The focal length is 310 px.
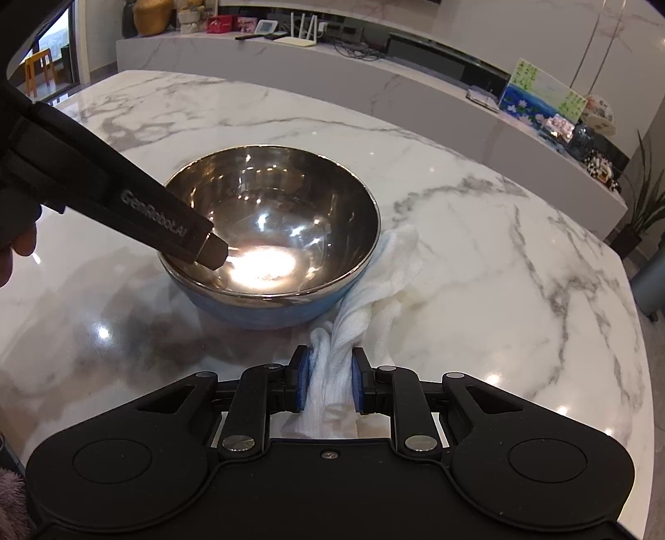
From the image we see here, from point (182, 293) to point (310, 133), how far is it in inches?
10.80

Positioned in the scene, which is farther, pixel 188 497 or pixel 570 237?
pixel 570 237

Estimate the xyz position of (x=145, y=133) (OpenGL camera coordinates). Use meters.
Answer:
(-0.246, 0.194, -0.325)

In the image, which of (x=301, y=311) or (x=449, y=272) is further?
(x=449, y=272)

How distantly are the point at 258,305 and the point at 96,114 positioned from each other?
0.522 meters

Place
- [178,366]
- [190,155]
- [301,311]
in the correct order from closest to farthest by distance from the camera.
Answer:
[301,311]
[178,366]
[190,155]

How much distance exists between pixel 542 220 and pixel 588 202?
3.715ft

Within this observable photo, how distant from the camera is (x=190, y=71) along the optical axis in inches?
56.01

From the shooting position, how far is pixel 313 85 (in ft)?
4.168

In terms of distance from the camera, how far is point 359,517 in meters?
0.039

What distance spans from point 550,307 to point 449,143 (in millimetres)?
1179

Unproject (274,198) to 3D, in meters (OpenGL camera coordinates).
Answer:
(-0.035, 0.051, -0.190)

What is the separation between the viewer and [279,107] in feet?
1.355

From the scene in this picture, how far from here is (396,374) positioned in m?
0.093

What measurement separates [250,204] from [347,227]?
2.53 inches

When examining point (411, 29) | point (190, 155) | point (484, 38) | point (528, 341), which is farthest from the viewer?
point (411, 29)

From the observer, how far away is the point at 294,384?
93mm

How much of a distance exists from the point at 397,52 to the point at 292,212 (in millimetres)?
1572

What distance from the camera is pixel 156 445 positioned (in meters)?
0.051

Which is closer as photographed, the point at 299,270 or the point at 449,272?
the point at 299,270

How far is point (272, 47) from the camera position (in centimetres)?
118.9

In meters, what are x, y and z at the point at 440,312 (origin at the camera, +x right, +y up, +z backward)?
(0.085, -0.026, -0.230)

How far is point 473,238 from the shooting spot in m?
0.298
